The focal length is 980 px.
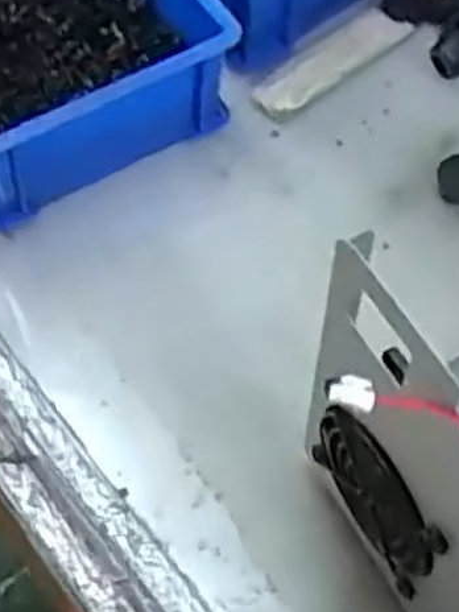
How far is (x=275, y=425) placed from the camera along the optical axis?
0.44 m

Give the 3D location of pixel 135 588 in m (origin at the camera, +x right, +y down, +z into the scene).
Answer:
(-0.039, 0.116, 0.396)

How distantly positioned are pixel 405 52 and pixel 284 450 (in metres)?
0.24

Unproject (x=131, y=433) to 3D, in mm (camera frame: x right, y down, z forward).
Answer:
(-44, 57, 438)

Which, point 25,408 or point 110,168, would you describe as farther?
point 110,168

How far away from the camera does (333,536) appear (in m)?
0.42

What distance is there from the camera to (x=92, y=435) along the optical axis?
434mm

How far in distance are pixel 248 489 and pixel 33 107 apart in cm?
20.0

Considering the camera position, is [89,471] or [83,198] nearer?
[89,471]

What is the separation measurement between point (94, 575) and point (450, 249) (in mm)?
236

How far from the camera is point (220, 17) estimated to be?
0.49 meters

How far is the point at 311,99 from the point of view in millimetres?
533

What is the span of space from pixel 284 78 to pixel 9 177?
0.532ft

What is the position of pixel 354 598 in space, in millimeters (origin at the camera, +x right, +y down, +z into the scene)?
(52, 121, 403)

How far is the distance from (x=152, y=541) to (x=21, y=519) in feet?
0.19

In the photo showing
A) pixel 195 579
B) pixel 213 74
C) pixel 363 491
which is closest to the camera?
pixel 363 491

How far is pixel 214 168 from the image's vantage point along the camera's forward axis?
0.51 meters

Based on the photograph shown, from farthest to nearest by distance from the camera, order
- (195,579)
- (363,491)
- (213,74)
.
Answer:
1. (213,74)
2. (195,579)
3. (363,491)

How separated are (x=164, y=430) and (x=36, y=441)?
0.06 metres

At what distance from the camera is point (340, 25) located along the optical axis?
56.5 centimetres

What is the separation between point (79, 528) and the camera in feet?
1.34

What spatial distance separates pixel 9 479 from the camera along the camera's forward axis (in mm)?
415

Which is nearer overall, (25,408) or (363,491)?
(363,491)
